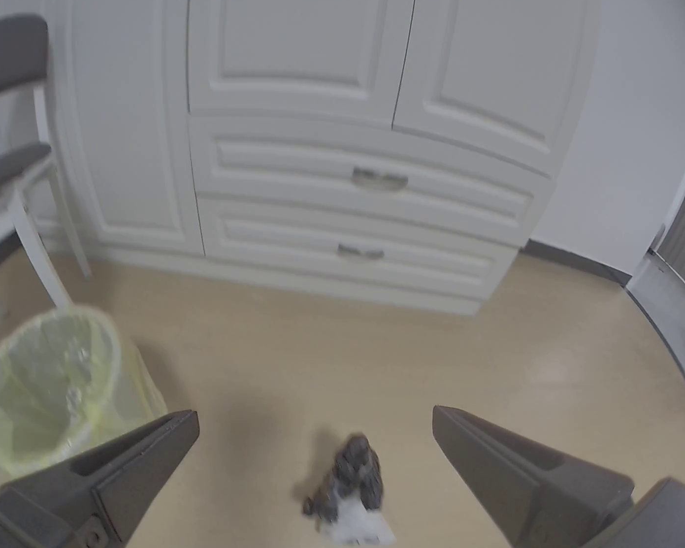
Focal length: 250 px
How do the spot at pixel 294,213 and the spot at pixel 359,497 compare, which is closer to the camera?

Out of the spot at pixel 294,213 and the spot at pixel 359,497, closest to the camera is the spot at pixel 359,497.

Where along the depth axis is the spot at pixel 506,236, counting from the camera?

The spot at pixel 506,236 sits 56.0 centimetres from the camera.

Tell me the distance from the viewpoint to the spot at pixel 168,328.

The distance from the camera to the spot at pixel 168,328 comes out to 51.6 centimetres.

